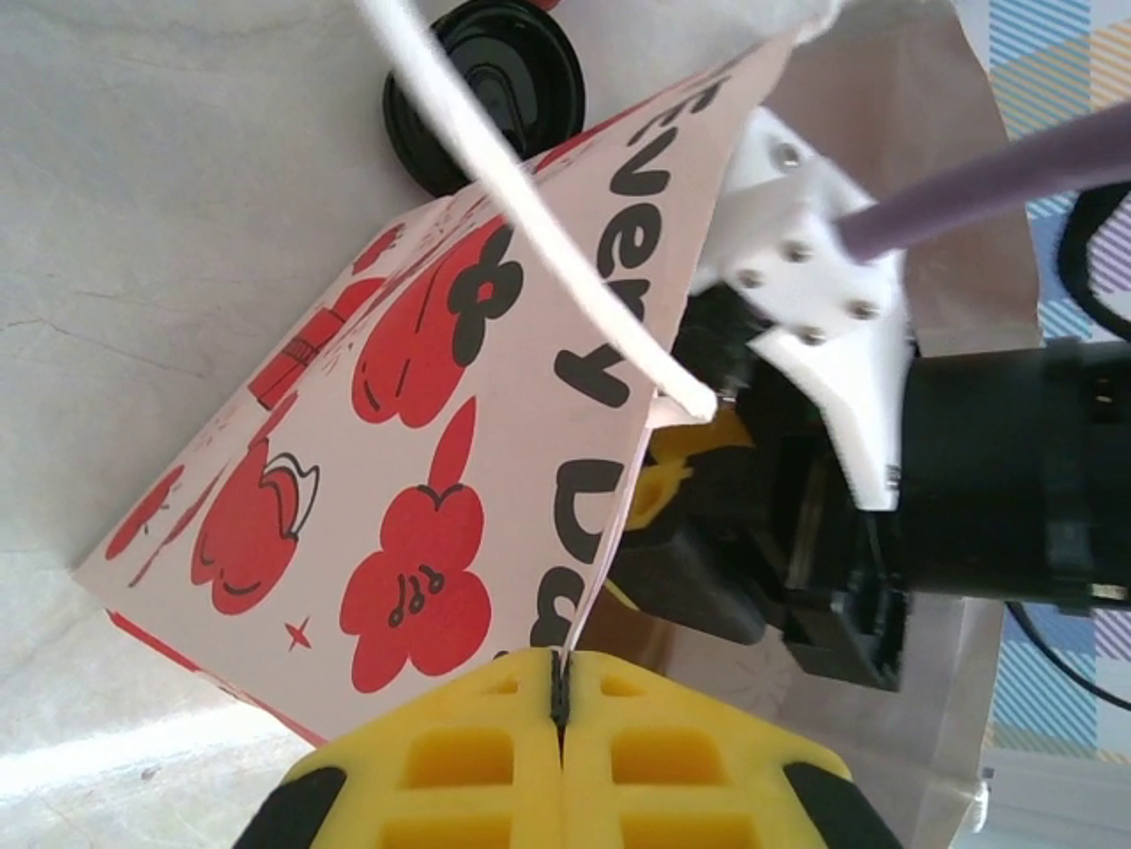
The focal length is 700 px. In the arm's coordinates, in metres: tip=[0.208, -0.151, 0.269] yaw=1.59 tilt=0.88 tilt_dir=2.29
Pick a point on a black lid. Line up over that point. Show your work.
Black lid: at (486, 91)
Spot straight below the gripper: (272, 592)
Gap right in the picture ≈ 0.134 m
Gap up in the picture ≈ 0.214 m
Picture right, in the arm's axes = (cos(yaw), sin(yaw)) = (cos(1.59), sin(1.59)) = (-0.019, 1.000)
Picture up, in the arm's axes = (-sin(yaw), cos(yaw)) = (-1.000, -0.019)
Move = gap right * picture right + gap up * picture up = 0.134 * (-0.019, 1.000) + 0.214 * (-1.000, -0.019) = (-0.217, 0.130) m
New position = tip + move = (0.208, -0.151) + (-0.217, 0.130) = (-0.009, -0.021) m
Length of the move = sqrt((-0.217)^2 + 0.130^2) = 0.253 m
Lined up before moving (within 0.02 m)? 0.253 >= 0.02, so no
